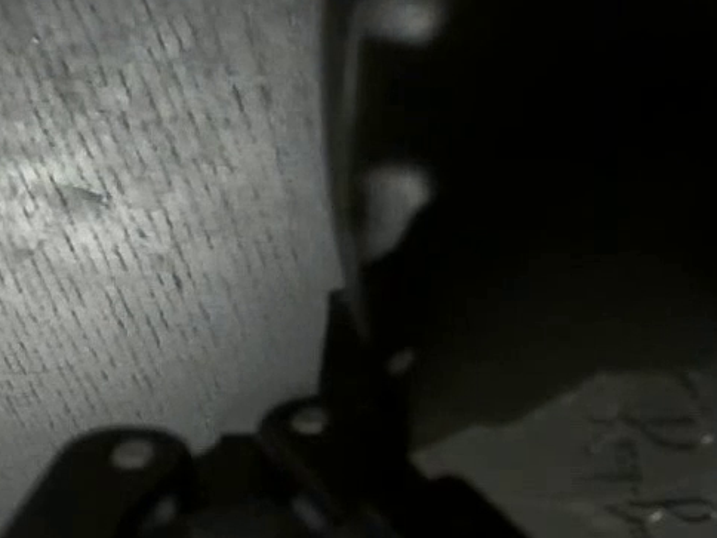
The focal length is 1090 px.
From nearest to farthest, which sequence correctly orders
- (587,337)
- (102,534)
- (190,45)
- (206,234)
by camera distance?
(102,534) → (587,337) → (190,45) → (206,234)

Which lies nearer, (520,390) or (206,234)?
(520,390)

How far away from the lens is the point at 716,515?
151 millimetres

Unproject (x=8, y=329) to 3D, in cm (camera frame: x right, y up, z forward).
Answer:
(-11.4, -2.0, 36.1)

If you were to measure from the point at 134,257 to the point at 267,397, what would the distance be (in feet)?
0.235

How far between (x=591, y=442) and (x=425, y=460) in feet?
0.072

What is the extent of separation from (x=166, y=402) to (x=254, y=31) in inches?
5.49

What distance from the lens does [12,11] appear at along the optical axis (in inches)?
11.90

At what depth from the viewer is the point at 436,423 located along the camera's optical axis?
0.140 m

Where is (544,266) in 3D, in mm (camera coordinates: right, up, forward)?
(22, 0, 125)

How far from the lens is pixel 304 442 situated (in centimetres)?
11.7

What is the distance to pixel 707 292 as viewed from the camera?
0.128m

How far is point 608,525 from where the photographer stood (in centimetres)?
15.1

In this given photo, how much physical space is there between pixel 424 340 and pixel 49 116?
21.8 cm

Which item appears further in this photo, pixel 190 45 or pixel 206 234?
pixel 206 234

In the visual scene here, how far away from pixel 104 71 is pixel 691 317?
22.4cm

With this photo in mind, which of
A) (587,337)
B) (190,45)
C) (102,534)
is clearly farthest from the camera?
(190,45)

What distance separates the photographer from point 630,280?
0.127 meters

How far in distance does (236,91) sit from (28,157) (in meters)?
0.065

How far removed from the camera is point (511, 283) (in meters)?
0.127

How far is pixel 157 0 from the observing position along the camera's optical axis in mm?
302

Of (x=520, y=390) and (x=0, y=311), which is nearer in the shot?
(x=520, y=390)

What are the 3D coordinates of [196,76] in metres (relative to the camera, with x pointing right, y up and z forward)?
(-0.046, 0.056, 0.315)
